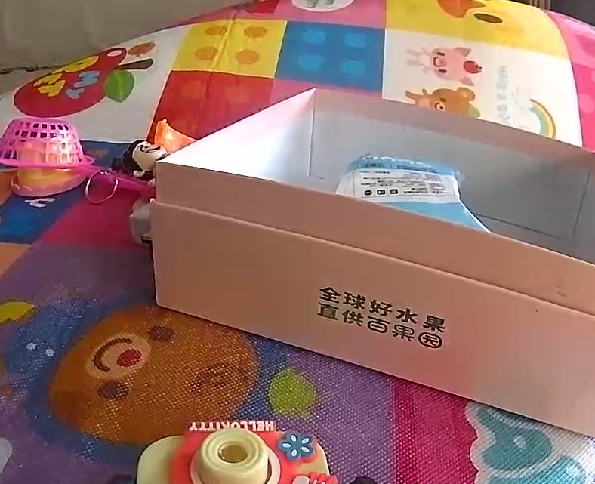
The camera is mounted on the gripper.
Prompt: Looking at this photo, what's the depth of point [578, 390], in m?
Response: about 0.188 m

Prompt: Looking at this photo, what's the depth of point [260, 166], in m?
Response: about 0.319 m

Prompt: Looking at this photo, what's the depth of point [467, 245], in m?
Response: about 0.187 m

Prompt: Looking at this photo, what's the depth of point [133, 5], in m?
Response: about 1.233 m

Prompt: Looking at this photo, what's the depth of point [445, 79], in m?
Response: about 0.524 m

Prompt: Looking at this photo, what's the depth of point [377, 196], in m?
Response: about 0.276 m

